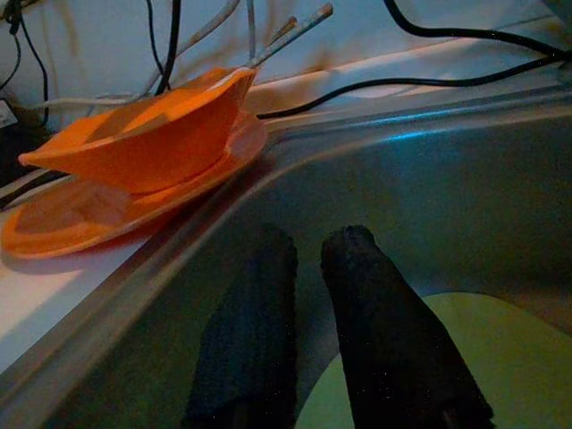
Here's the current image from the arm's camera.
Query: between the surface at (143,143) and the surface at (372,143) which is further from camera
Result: I think the surface at (372,143).
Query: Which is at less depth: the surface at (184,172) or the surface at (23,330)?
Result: The surface at (23,330) is nearer.
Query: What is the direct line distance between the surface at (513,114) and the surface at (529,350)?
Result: 0.168 m or so.
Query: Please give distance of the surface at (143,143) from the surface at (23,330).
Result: About 0.118 m apart.
